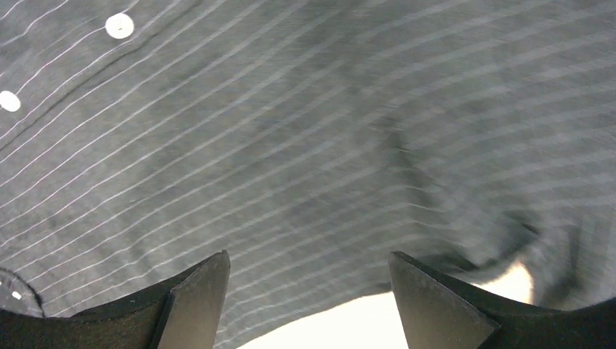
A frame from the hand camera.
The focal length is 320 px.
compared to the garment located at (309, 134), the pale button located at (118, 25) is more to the left in this shot.
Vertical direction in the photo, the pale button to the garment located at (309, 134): down.
